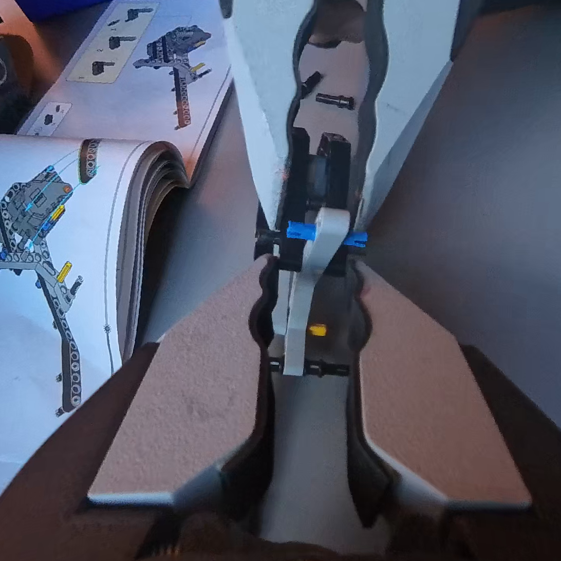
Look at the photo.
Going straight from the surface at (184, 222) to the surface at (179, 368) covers 15.2 cm.
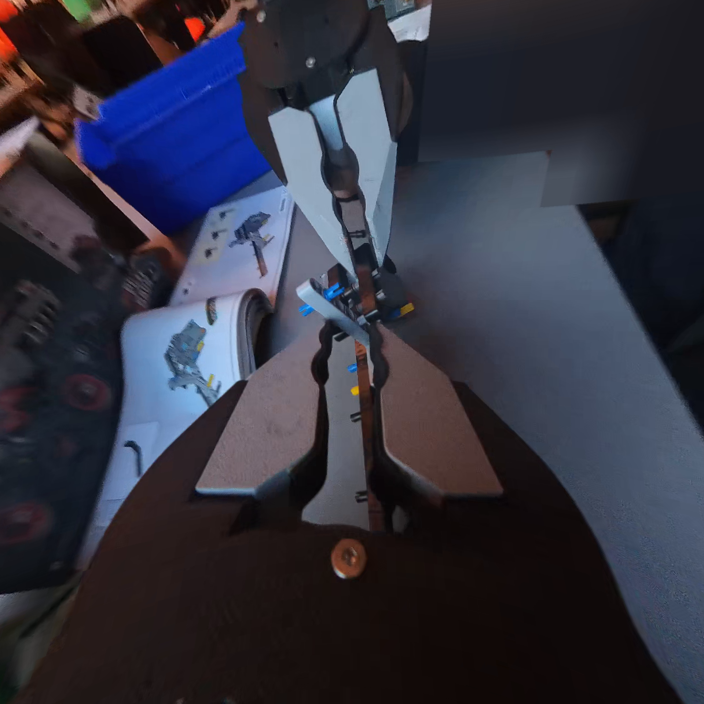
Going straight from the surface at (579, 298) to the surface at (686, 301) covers 5.1 cm.
